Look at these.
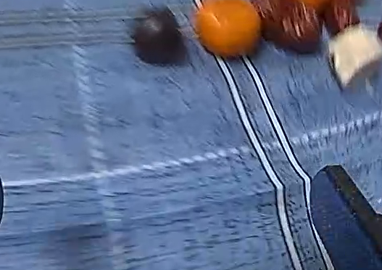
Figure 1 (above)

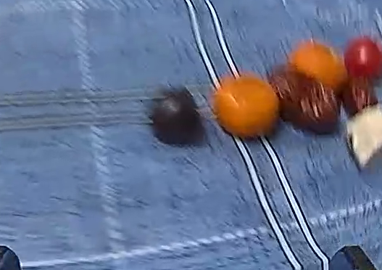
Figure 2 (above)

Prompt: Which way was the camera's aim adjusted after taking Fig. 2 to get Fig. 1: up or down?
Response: Down

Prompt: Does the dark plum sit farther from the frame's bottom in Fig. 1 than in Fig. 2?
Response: Yes

